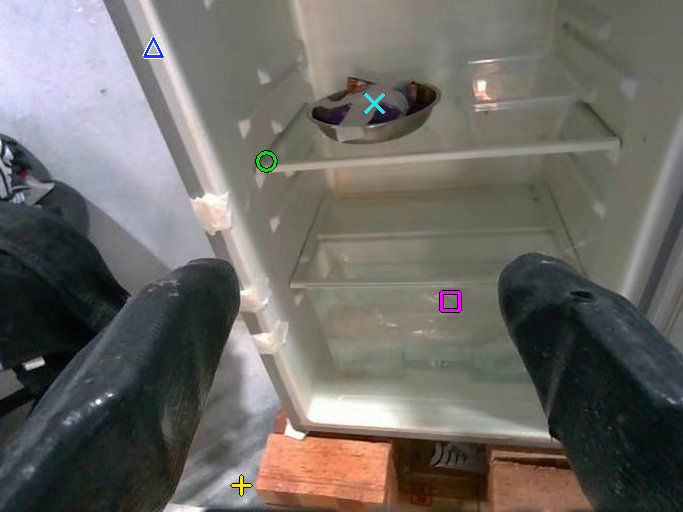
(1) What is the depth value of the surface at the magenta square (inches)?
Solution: Close to 24.0 inches.
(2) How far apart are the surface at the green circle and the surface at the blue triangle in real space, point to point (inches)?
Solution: I get 7.5 inches.
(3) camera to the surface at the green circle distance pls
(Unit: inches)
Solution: Roughly 20.8 inches.
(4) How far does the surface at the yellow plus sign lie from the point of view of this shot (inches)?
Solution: 34.4 inches, roughly.
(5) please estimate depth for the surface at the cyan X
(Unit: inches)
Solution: The surface at the cyan X sits about 20.9 inches away.
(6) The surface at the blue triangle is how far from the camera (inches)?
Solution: About 14.2 inches.
